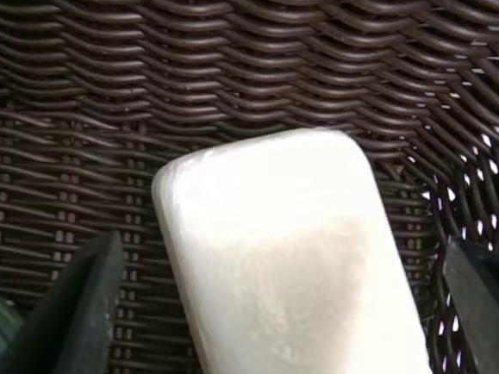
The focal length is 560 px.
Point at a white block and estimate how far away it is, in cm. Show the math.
Location: (291, 300)
Endpoints: (188, 325), (401, 261)
Size in the image = √((401 - 188)² + (325 - 261)²) = 222 px
Physical size ≈ 6.4 cm
Distance from the camera = focal length × physical size / size in the image = 560 × 6.4 / 222 = 16.1 cm
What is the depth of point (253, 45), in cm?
14.7
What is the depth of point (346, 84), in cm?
16.2
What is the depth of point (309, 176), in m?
0.163
